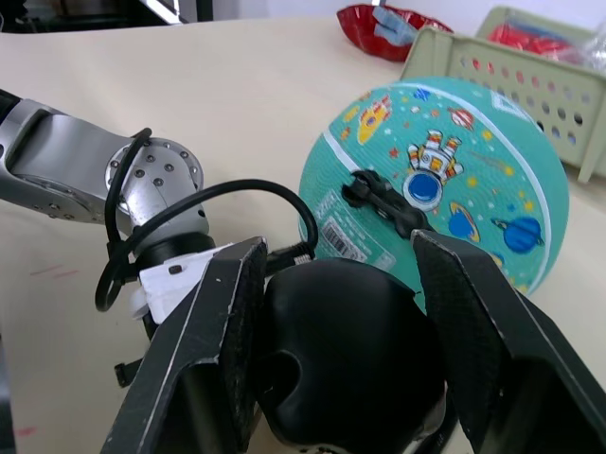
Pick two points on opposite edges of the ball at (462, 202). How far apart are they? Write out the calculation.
Real span ≈ 15.8 cm
Endpoints: (321, 133), (559, 249)
Apparent span = √((559 - 321)² + (249 - 133)²) = 265 px
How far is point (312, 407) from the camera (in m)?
0.068
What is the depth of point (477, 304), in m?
0.064
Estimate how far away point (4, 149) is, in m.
0.201
